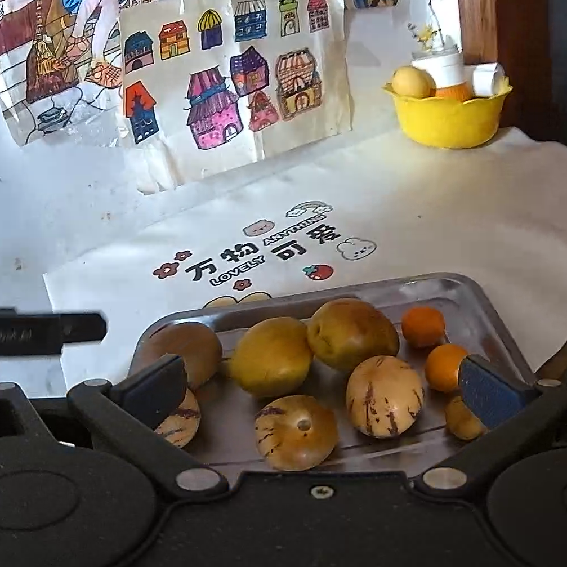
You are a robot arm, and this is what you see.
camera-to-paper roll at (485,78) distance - 61 centimeters
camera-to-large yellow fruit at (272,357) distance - 28 centimeters
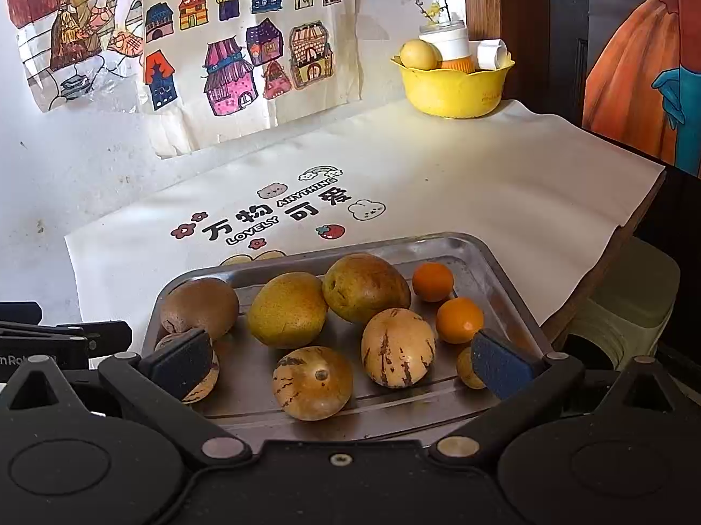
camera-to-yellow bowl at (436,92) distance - 60 centimeters
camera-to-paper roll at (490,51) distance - 60 centimeters
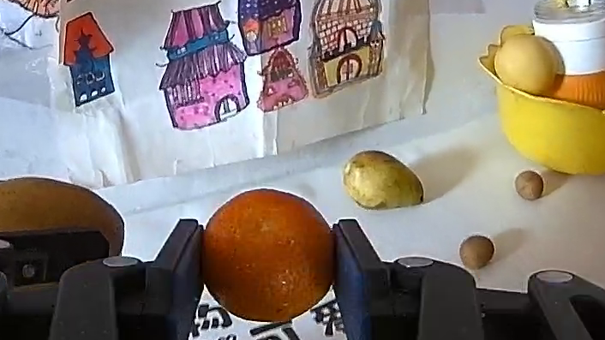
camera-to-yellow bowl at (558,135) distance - 55 centimeters
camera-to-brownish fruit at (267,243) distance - 13 centimeters
